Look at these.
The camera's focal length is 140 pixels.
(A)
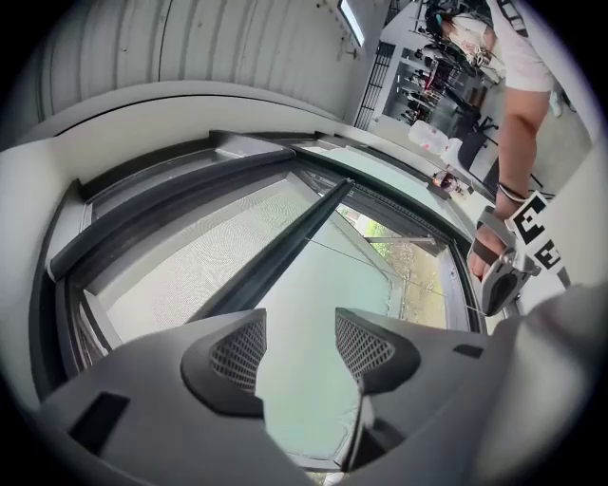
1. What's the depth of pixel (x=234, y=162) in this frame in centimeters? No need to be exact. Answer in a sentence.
The range from the camera to pixel (x=234, y=162) is 37 centimeters.
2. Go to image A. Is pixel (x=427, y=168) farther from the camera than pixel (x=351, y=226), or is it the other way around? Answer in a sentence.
Comparing how far pixel (x=427, y=168) and pixel (x=351, y=226) are from the camera, the farther is pixel (x=427, y=168).
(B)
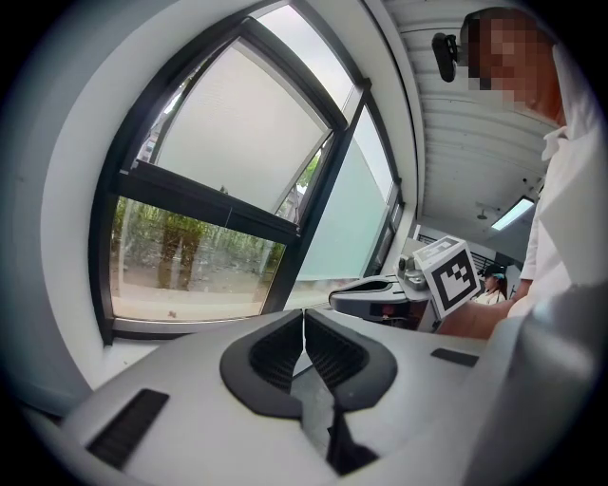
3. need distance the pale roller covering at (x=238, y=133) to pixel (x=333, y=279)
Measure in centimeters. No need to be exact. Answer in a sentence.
Going straight from the pale roller covering at (x=238, y=133) to pixel (x=333, y=279) covers 167 centimeters.
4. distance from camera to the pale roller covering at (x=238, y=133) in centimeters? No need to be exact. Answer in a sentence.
The pale roller covering at (x=238, y=133) is at a depth of 62 centimeters.
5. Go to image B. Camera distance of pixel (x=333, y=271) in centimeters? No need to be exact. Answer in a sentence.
Seen from the camera, pixel (x=333, y=271) lies at a depth of 153 centimeters.
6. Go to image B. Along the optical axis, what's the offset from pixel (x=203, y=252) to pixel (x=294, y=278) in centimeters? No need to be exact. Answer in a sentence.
Subtracting the depth of pixel (x=203, y=252) from that of pixel (x=294, y=278) gives 18 centimeters.
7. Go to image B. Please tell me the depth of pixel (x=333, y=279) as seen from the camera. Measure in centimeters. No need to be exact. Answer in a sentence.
Measured from the camera, pixel (x=333, y=279) is 171 centimeters away.
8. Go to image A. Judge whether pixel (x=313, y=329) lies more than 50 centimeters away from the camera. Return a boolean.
False
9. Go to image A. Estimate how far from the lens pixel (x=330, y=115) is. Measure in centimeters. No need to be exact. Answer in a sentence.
From where the picture was taken, pixel (x=330, y=115) is about 217 centimeters away.
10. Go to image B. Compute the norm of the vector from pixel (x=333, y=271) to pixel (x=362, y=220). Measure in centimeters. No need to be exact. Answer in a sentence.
The real-world distance between pixel (x=333, y=271) and pixel (x=362, y=220) is approximately 70 centimeters.
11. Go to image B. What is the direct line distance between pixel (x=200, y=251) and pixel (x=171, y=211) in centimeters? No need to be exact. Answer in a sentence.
The direct distance between pixel (x=200, y=251) and pixel (x=171, y=211) works out to 37 centimeters.
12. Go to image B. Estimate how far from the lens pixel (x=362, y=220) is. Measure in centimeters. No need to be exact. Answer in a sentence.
Pixel (x=362, y=220) sits 162 centimeters from the camera.
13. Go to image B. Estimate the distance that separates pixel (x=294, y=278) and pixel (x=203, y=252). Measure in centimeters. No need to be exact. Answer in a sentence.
The Euclidean distance from pixel (x=294, y=278) to pixel (x=203, y=252) measures 57 centimeters.
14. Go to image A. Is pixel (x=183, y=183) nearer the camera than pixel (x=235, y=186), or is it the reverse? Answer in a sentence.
Between pixel (x=235, y=186) and pixel (x=183, y=183), the nearer to the camera turns out to be pixel (x=183, y=183).
